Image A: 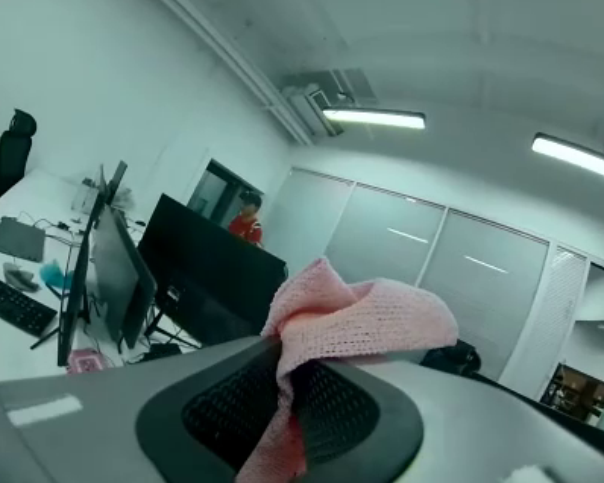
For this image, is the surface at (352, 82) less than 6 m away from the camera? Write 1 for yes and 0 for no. 1
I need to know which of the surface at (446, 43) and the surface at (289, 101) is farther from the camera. My answer is the surface at (289, 101).
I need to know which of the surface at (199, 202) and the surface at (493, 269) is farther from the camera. It would be the surface at (199, 202).
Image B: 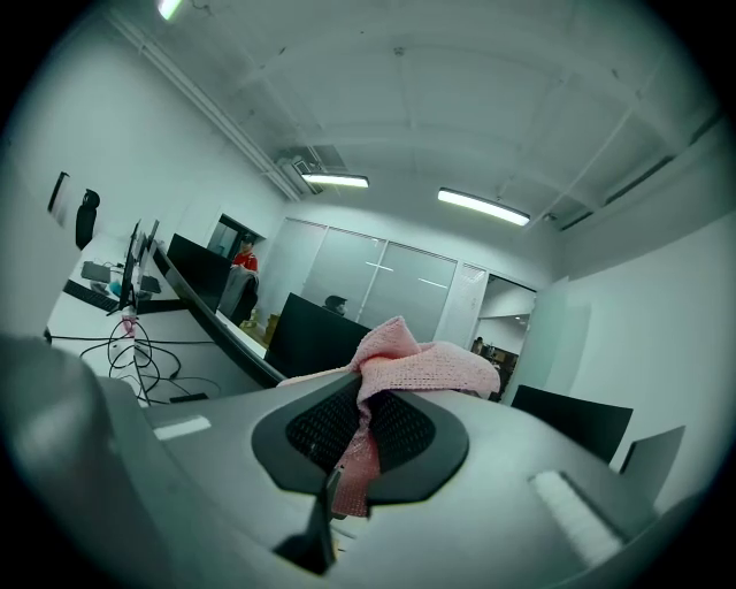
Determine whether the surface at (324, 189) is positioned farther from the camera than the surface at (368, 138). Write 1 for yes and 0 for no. 1
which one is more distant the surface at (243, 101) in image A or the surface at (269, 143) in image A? The surface at (269, 143) in image A lies farther out.
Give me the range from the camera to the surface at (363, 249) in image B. Somewhere near 2.85 m.
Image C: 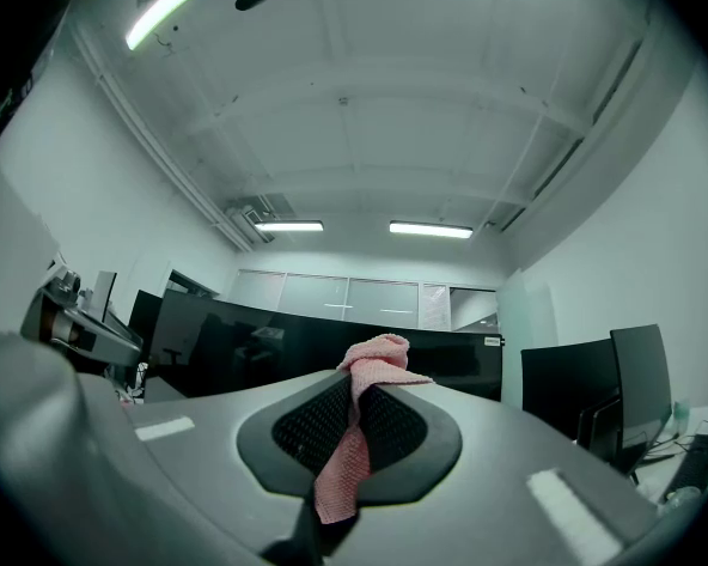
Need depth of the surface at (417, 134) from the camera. About 1.79 m from the camera.
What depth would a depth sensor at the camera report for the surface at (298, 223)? I'd estimate 2.56 m.
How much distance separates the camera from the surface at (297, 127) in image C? Depth: 1.84 m.
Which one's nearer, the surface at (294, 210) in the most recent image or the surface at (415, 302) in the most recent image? The surface at (415, 302) in the most recent image is closest.
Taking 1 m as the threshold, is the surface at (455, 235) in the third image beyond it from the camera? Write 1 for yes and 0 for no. 1
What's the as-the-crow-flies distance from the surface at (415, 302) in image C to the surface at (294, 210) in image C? Looks like 2.91 m.
